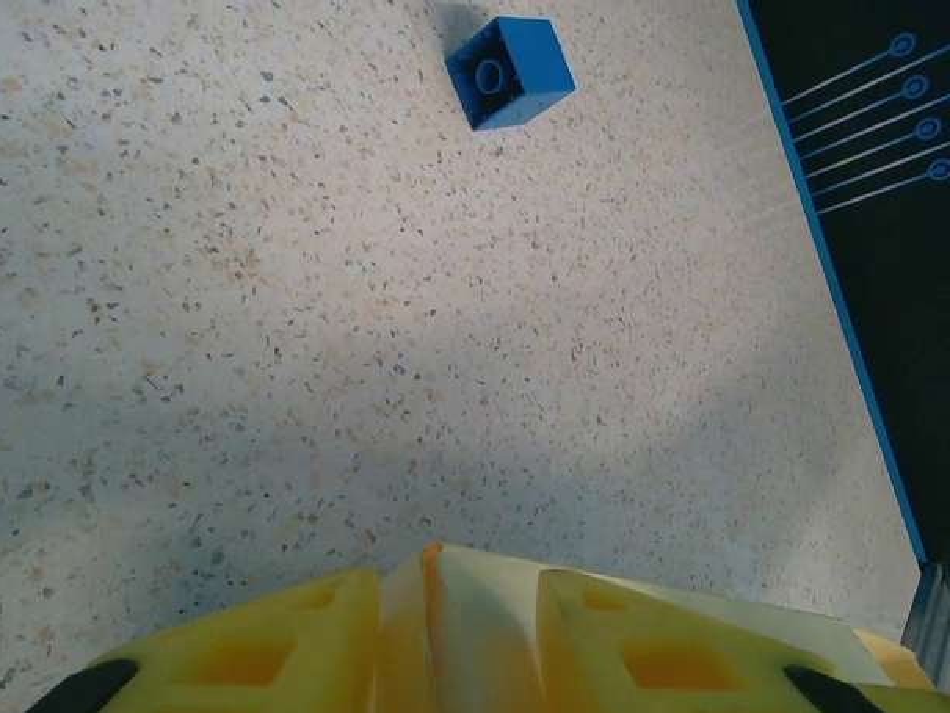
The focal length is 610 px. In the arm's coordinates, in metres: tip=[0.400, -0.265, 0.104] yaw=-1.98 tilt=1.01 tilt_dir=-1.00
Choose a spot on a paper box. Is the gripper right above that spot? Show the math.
Paper box: pixel (489, 674)
Going straight down, the gripper lands at: (449, 598)
Offset right in the image ≈ 0.003 m
Offset up in the image ≈ -0.010 m
Image right, in the arm's axes = (cos(yaw), sin(yaw)) = (cos(-1.98), sin(-1.98)) = (-0.398, -0.917)
Image up, in the arm's axes = (-sin(yaw), cos(yaw)) = (0.917, -0.398)
Move = offset right · image right + offset up · image up = 0.003 · (-0.398, -0.917) + (-0.010) · (0.917, -0.398) = (-0.010, 0.001) m
New position = tip + move = (0.400, -0.265) + (-0.010, 0.001) = (0.390, -0.264) m
Length of the move = √((-0.010)² + 0.001²) = 0.010 m
Lined up (within 0.02 m)? 0.010 < 0.02, so yes
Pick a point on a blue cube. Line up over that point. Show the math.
Blue cube: pixel (508, 71)
Going straight down, the gripper lands at: (449, 598)
Offset right in the image ≈ 0.079 m
Offset up in the image ≈ 0.195 m
Image right, in the arm's axes = (cos(yaw), sin(yaw)) = (cos(-1.98), sin(-1.98)) = (-0.398, -0.917)
Image up, in the arm's axes = (-sin(yaw), cos(yaw)) = (0.917, -0.398)
Move = offset right · image right + offset up · image up = 0.079 · (-0.398, -0.917) + 0.195 · (0.917, -0.398) = (0.147, -0.150) m
New position = tip + move = (0.400, -0.265) + (0.147, -0.150) = (0.547, -0.415) m
Length of the move = √(0.147² + (-0.150)²) = 0.210 m
Lined up already (within 0.02 m)? 0.210 ≥ 0.02, so no
